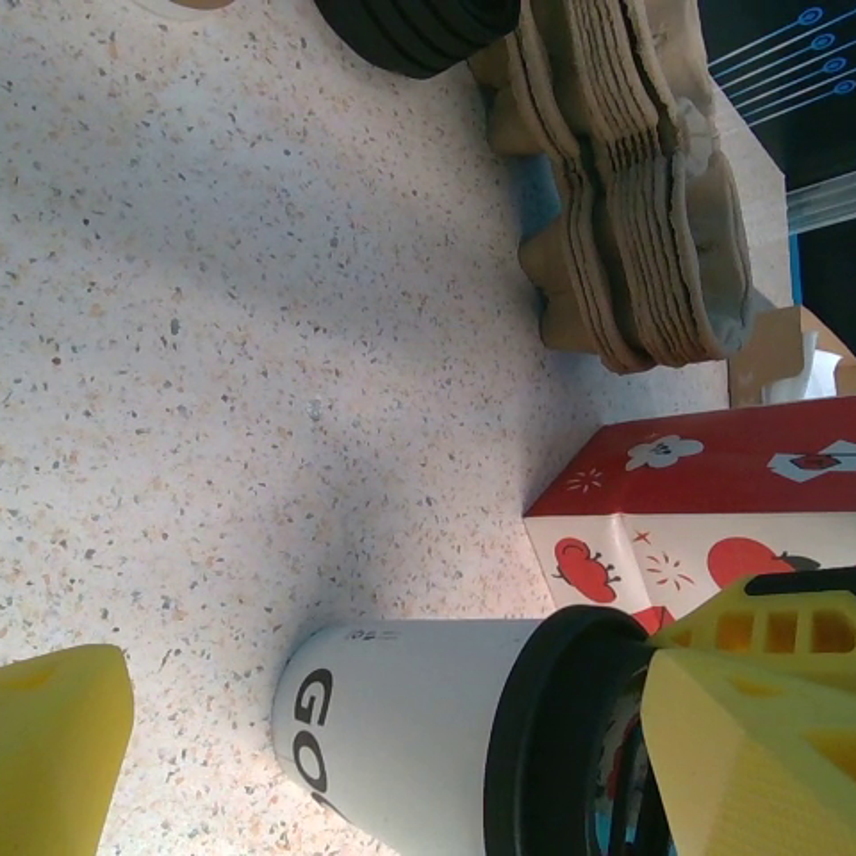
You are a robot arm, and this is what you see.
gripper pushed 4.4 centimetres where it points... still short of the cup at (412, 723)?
Yes.
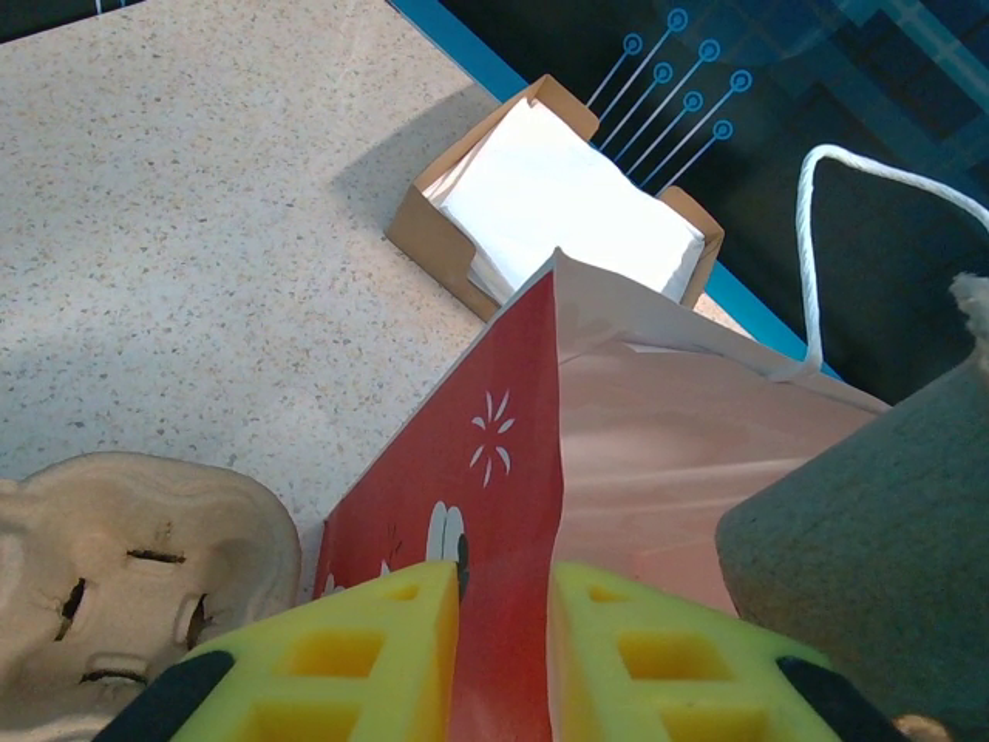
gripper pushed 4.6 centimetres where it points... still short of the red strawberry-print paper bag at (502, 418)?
No.
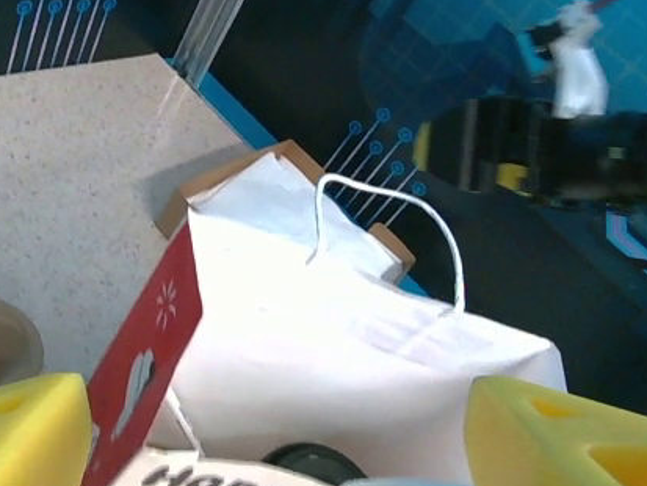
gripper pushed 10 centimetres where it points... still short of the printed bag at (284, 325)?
Yes.
